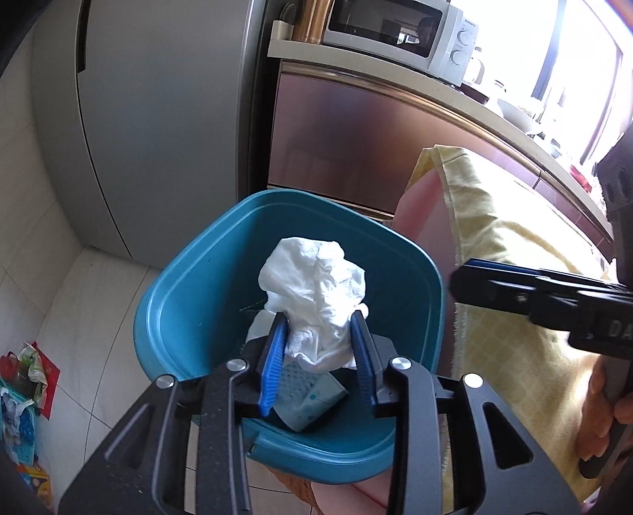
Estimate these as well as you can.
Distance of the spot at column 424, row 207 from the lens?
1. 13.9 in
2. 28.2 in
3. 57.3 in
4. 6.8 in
1. 13.9 in
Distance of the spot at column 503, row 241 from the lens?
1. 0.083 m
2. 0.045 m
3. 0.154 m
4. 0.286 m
3. 0.154 m
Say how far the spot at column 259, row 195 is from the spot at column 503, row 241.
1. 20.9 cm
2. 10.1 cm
1. 20.9 cm
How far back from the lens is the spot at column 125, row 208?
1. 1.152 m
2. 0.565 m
2. 0.565 m
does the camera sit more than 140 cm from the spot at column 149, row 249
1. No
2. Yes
1. No
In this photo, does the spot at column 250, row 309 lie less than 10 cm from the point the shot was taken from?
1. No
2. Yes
1. No
